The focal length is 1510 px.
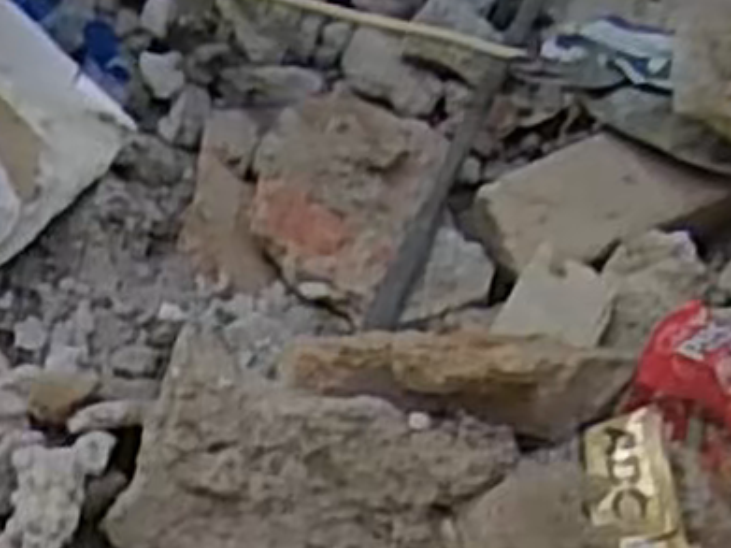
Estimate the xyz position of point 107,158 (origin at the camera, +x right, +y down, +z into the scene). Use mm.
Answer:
(-127, -57, 751)

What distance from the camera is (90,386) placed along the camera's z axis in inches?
27.89

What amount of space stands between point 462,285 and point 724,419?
0.208m

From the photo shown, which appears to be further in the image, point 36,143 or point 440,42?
point 440,42

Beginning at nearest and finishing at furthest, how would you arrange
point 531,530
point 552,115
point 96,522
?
point 531,530
point 96,522
point 552,115

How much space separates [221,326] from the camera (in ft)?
2.529

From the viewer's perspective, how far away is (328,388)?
25.43 inches

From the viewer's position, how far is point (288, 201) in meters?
0.787

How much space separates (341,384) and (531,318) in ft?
0.421

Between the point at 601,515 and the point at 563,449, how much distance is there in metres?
0.037

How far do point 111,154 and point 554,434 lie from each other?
269mm

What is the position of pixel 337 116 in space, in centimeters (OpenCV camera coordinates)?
(-1.5, -8.5, 81.9)

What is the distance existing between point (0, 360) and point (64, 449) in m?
0.085

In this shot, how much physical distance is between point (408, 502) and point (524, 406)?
0.212 feet

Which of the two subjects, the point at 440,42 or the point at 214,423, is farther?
the point at 440,42

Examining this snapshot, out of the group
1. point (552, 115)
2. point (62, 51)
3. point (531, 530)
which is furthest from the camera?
point (552, 115)

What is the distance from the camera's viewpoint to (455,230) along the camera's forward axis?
2.608 ft

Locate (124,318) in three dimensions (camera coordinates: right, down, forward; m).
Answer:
(-0.120, 0.022, 0.755)

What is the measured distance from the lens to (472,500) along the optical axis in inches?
24.75

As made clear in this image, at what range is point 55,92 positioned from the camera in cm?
73.7

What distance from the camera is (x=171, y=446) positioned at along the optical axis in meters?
0.649

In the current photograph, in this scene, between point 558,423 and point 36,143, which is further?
point 36,143

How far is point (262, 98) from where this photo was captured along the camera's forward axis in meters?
0.822
